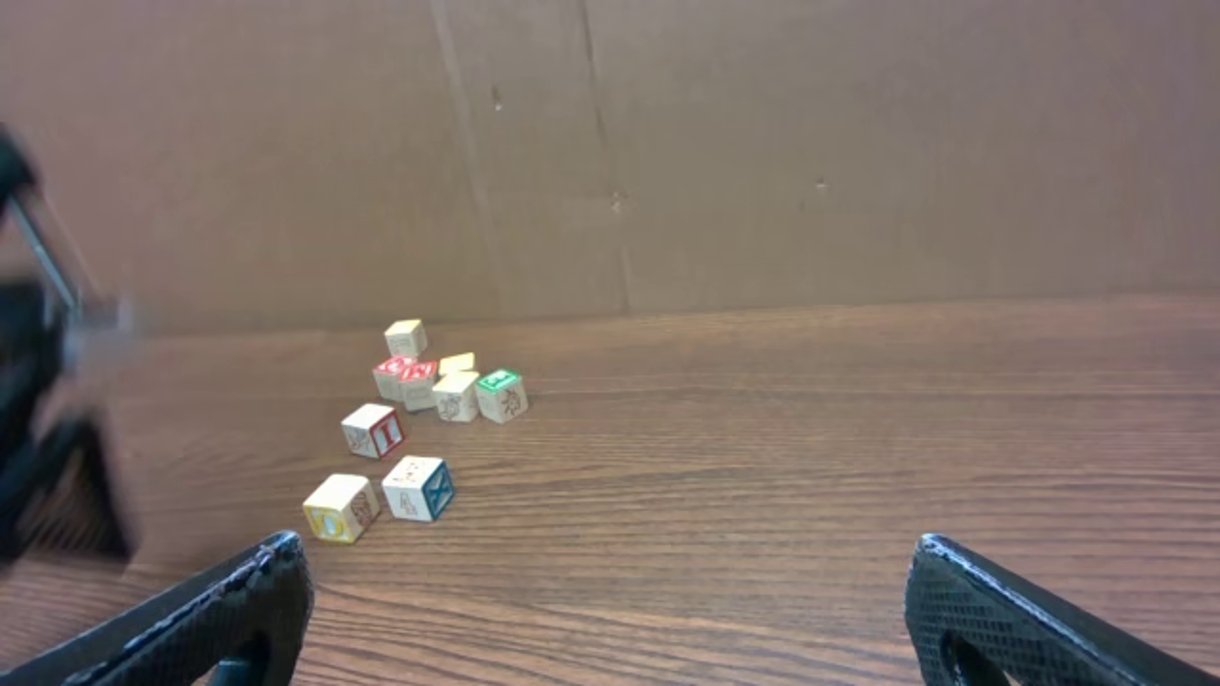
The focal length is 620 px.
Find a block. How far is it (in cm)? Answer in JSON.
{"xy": [340, 505], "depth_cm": 38.5}
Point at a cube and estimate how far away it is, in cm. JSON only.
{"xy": [374, 431], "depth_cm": 47.0}
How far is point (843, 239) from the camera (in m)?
0.567
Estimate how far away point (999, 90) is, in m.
0.486
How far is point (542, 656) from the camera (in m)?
0.298
